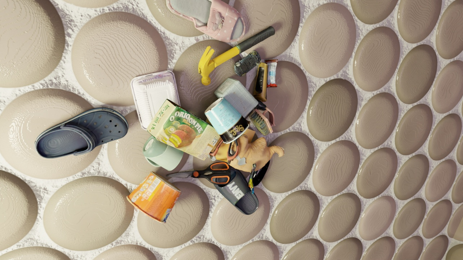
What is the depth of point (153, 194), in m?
1.011
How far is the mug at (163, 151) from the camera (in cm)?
106.0
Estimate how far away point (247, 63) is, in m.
1.099
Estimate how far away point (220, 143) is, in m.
1.131
